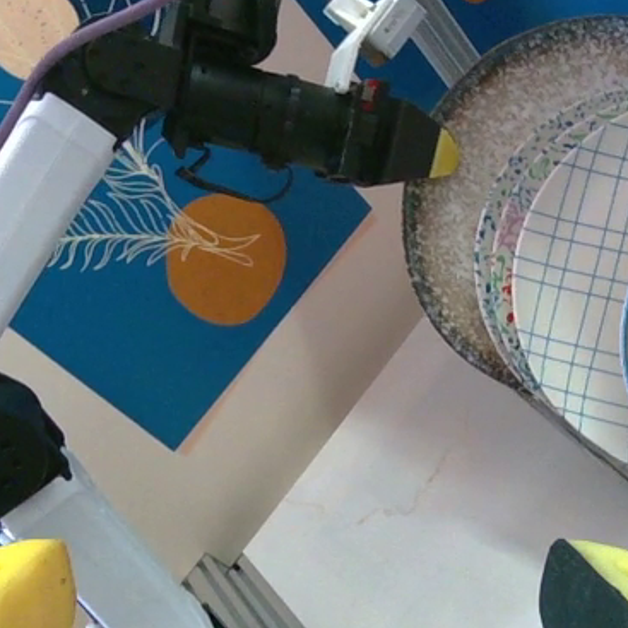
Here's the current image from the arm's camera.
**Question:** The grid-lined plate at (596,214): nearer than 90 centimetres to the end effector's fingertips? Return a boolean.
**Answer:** True

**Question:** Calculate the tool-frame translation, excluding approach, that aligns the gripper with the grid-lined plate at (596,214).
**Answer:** Right by 19.1 centimetres / down by 5.7 centimetres

